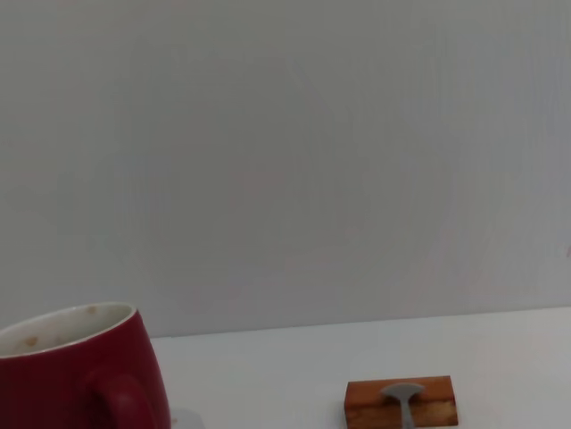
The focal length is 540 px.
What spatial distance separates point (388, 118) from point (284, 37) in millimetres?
108

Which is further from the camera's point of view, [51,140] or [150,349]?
[51,140]

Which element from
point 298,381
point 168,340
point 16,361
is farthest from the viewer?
point 168,340

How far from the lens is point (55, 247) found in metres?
0.500

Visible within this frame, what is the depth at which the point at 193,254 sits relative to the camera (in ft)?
1.620

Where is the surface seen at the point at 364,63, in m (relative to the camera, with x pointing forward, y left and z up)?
(0.440, -0.059, 0.123)

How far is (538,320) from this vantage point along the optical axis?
45.3cm

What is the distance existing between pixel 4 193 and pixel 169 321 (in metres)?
0.186

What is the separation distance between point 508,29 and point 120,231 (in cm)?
36.8

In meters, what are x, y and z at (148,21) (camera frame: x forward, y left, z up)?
(0.444, 0.117, 0.158)

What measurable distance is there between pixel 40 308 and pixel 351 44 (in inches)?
14.71

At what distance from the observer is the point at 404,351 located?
424 millimetres

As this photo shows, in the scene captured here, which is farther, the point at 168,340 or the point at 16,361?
the point at 168,340

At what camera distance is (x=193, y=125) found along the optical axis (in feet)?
1.523

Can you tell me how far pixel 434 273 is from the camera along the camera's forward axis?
0.477m

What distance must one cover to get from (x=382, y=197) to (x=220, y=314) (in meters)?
0.184

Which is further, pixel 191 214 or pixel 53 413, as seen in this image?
pixel 191 214

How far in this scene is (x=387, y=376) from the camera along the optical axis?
388 mm

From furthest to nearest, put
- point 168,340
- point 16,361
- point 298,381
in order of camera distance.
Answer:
point 168,340, point 298,381, point 16,361

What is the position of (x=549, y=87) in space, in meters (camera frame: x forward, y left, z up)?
(0.434, -0.205, 0.102)

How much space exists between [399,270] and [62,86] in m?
0.329

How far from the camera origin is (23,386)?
25.0cm

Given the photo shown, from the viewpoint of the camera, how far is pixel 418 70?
0.438 metres
